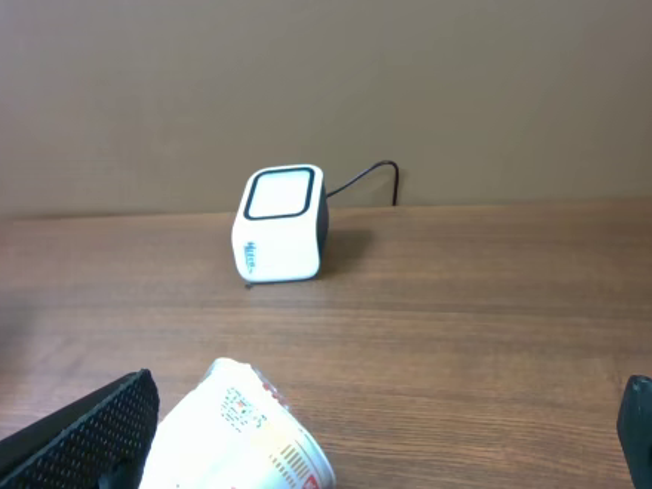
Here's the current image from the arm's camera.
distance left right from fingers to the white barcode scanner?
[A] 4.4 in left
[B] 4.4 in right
[A] 4.4 in left
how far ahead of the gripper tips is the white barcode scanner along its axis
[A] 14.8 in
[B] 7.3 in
[A] 14.8 in
